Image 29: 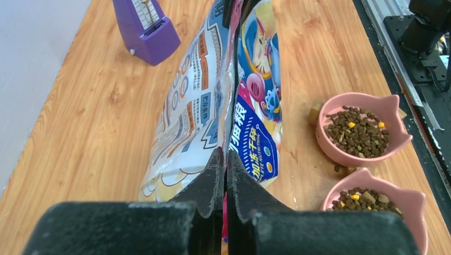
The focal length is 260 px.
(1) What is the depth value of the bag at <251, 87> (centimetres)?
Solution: 27.3 cm
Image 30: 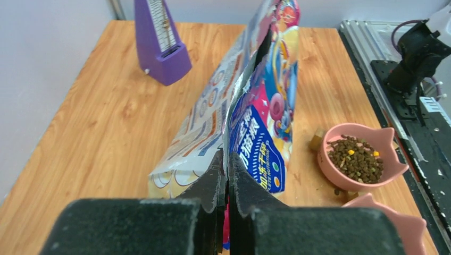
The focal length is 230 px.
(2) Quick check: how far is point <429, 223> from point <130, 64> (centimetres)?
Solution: 71.2 cm
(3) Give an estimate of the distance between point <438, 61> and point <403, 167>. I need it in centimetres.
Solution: 25.7 cm
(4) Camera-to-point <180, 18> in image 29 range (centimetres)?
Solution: 65.1 cm
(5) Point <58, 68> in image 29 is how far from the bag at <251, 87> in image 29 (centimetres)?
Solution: 52.4 cm
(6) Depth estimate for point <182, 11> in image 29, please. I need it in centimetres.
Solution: 66.5 cm
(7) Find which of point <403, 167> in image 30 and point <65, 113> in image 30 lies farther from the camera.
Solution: point <65, 113> in image 30
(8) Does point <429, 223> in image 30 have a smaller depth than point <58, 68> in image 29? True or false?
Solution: true
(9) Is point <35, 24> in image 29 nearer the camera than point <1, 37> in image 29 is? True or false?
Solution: false
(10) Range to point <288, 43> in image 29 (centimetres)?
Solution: 57.6 cm
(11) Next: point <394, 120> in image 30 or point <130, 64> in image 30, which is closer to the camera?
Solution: point <394, 120> in image 30
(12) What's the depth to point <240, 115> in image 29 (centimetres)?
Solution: 25.3 cm
